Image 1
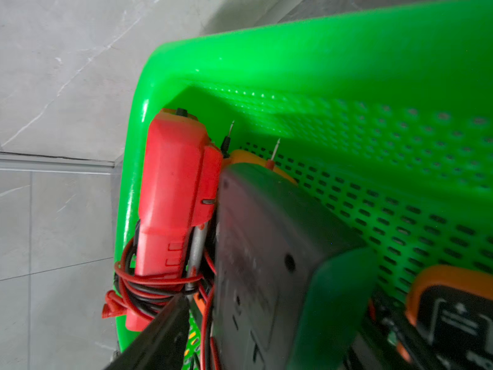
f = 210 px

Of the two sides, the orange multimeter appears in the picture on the right.
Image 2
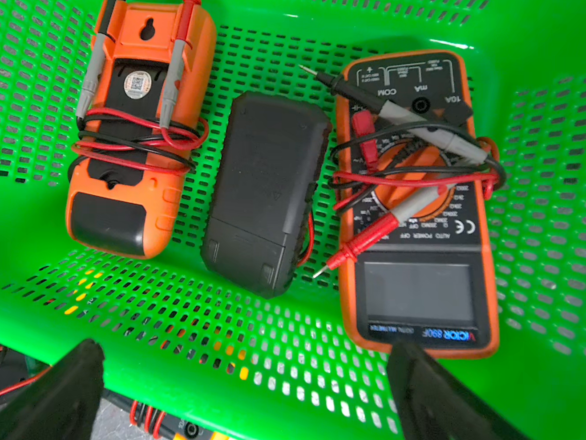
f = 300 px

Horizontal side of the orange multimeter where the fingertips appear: right
